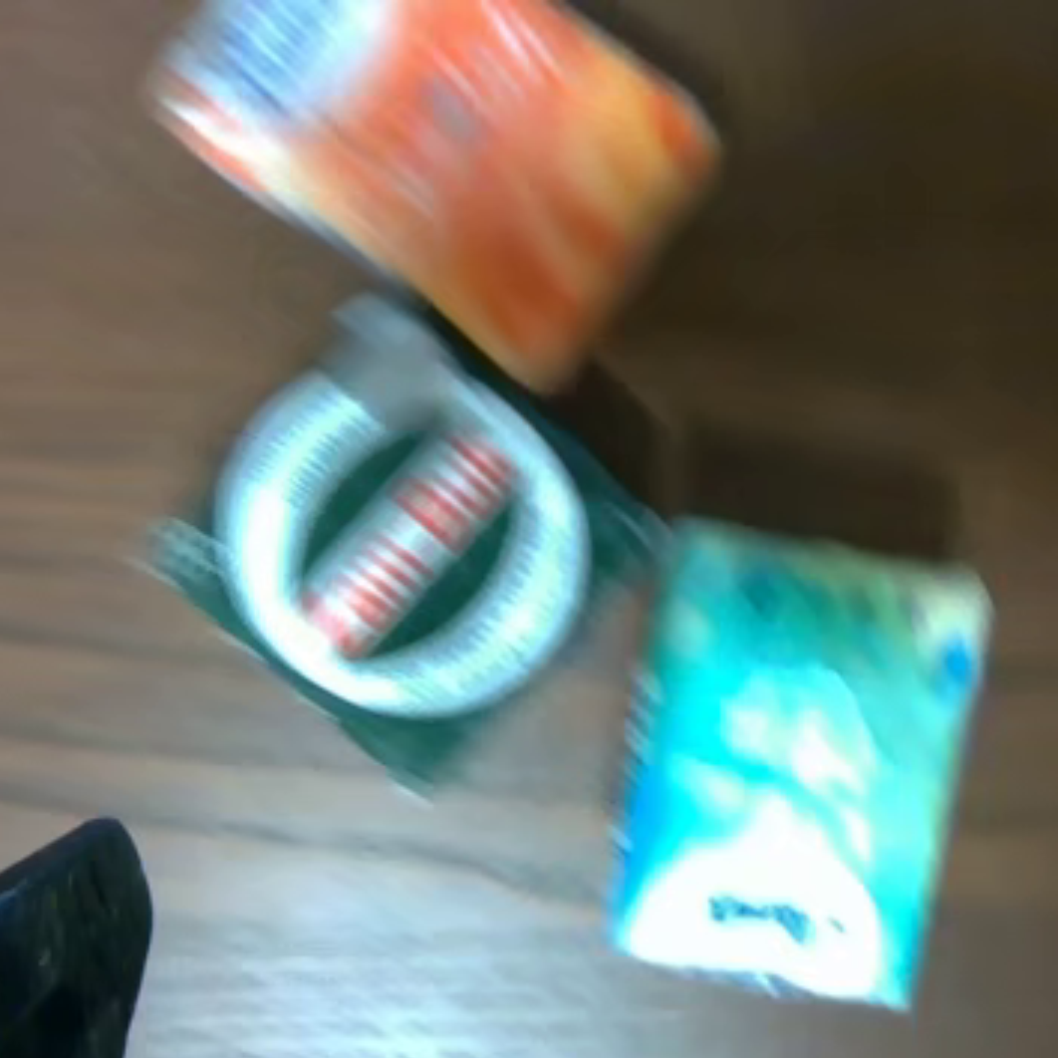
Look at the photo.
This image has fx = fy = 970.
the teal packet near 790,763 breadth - 0.056 m.
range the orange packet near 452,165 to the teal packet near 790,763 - 0.106 m.
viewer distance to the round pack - 0.159 m.
